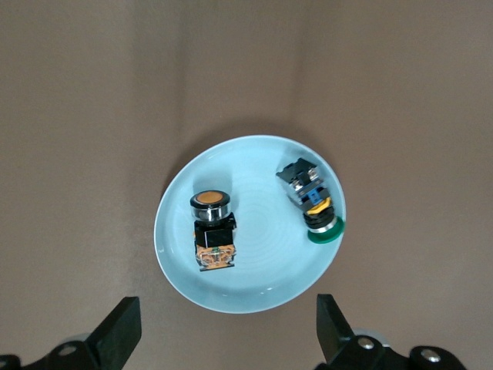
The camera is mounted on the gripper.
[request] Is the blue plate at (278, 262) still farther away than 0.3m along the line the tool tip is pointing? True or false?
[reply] False.
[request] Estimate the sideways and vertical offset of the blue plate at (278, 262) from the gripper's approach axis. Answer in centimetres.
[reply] 4cm to the right, then 3cm down.
